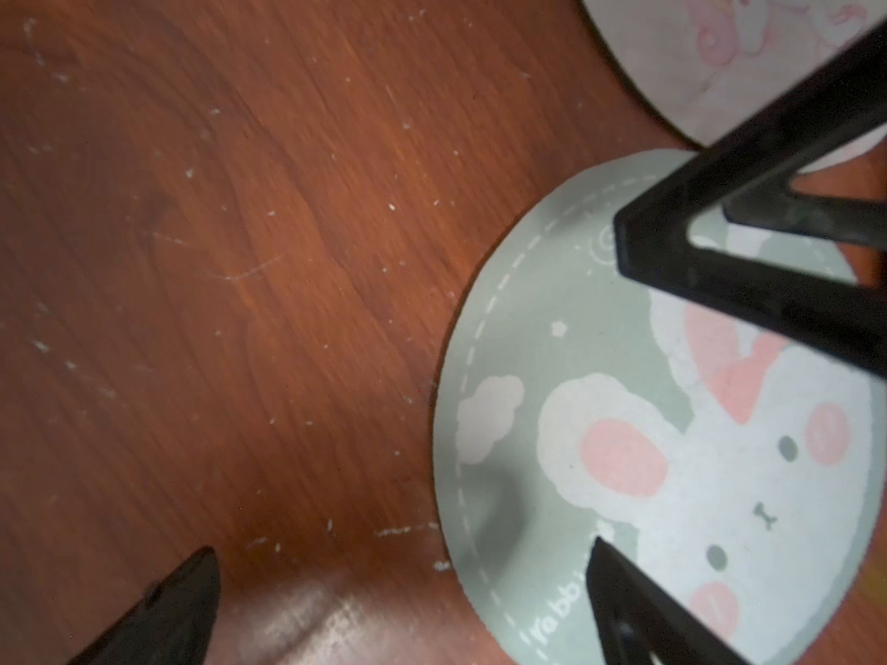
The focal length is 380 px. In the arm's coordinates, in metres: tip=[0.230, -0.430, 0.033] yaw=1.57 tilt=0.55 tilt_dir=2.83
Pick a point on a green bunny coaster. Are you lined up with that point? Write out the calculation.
Green bunny coaster: at (632, 463)
Where the gripper would land: (397, 526)
Offset right in the picture ≈ 0.079 m
Offset up in the picture ≈ 0.014 m
Picture right, in the arm's axes = (cos(yaw), sin(yaw)) = (cos(1.57), sin(1.57)) = (0.001, 1.000)
Picture up, in the arm's axes = (-sin(yaw), cos(yaw)) = (-1.000, 0.001)
Move = offset right * picture right + offset up * picture up = 0.079 * (0.001, 1.000) + 0.014 * (-1.000, 0.001) = (-0.014, 0.079) m
New position = tip + move = (0.230, -0.430) + (-0.014, 0.079) = (0.216, -0.351) m
Length of the move = sqrt((-0.014)^2 + 0.079^2) = 0.080 m
Lined up (within 0.02 m)? 0.080 >= 0.02, so no
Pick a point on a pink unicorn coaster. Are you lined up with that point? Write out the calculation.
Pink unicorn coaster: at (718, 58)
Where the gripper would land: (397, 526)
Offset right in the picture ≈ 0.114 m
Offset up in the picture ≈ 0.146 m
Picture right, in the arm's axes = (cos(yaw), sin(yaw)) = (cos(1.57), sin(1.57)) = (0.001, 1.000)
Picture up, in the arm's axes = (-sin(yaw), cos(yaw)) = (-1.000, 0.001)
Move = offset right * picture right + offset up * picture up = 0.114 * (0.001, 1.000) + 0.146 * (-1.000, 0.001) = (-0.146, 0.114) m
New position = tip + move = (0.230, -0.430) + (-0.146, 0.114) = (0.084, -0.316) m
Length of the move = sqrt((-0.146)^2 + 0.114^2) = 0.185 m
Lined up (within 0.02 m)? 0.185 >= 0.02, so no
